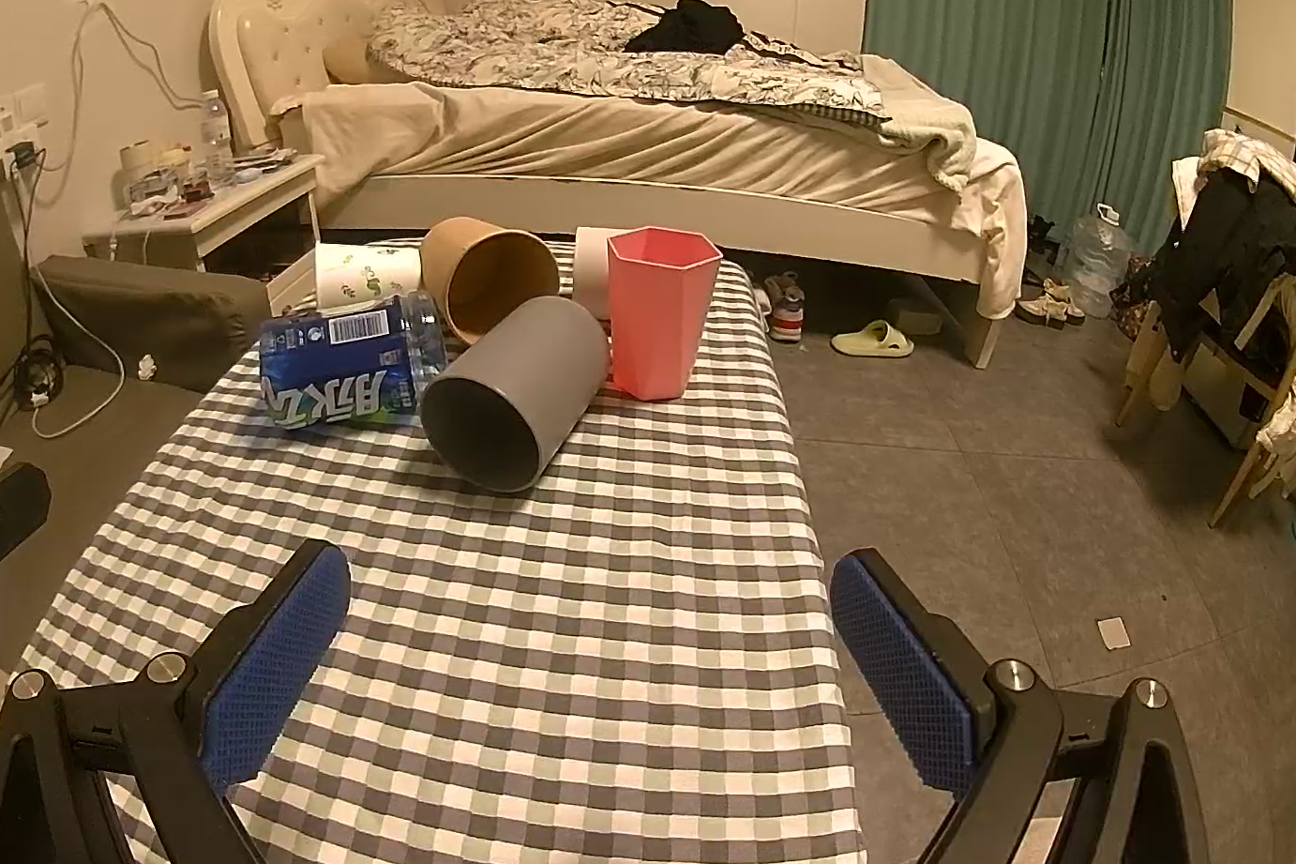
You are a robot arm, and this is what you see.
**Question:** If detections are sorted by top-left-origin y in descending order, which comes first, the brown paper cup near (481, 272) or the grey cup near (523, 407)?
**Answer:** the grey cup

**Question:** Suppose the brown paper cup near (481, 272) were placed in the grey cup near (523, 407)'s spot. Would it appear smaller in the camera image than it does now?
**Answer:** no

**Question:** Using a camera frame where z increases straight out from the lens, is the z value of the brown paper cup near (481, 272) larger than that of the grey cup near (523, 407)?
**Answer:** yes

